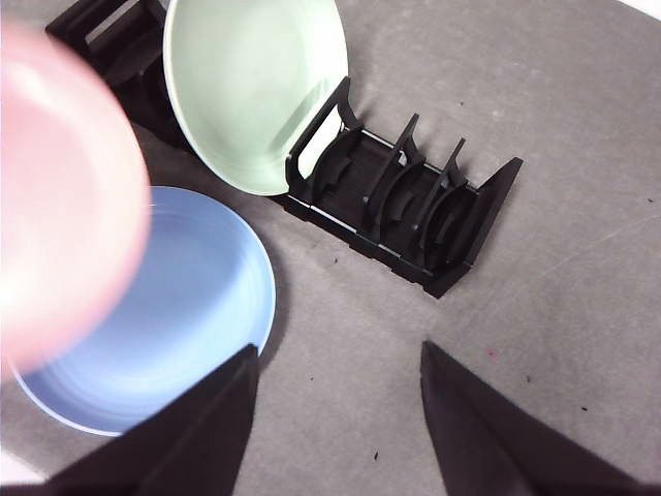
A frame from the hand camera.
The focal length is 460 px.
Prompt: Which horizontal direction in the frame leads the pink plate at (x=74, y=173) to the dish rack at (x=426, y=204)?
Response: right

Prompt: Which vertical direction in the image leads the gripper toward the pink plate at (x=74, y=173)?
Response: up

